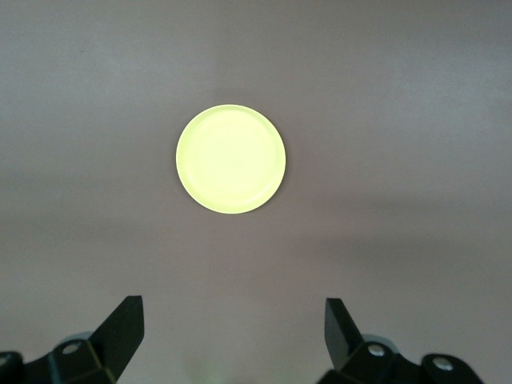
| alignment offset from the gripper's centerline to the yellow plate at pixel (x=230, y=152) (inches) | 1.3 to the left, 3.4 up |
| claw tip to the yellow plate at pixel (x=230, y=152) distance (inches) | 15.3 |
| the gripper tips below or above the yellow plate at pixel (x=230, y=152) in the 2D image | below |
